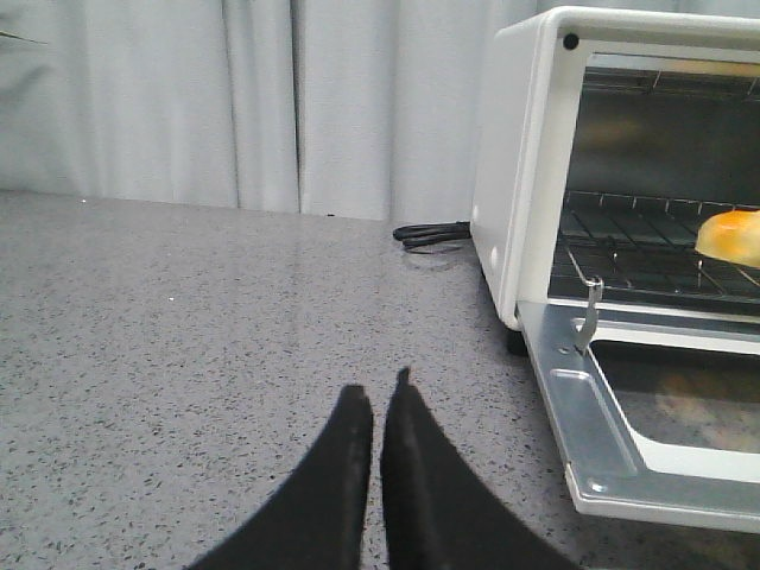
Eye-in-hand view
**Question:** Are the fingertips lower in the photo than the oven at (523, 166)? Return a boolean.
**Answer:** true

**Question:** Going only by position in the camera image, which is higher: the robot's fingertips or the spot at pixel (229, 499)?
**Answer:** the robot's fingertips

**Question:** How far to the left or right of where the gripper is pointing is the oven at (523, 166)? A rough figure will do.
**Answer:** 0.08 m right

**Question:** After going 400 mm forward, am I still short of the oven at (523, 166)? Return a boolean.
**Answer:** false

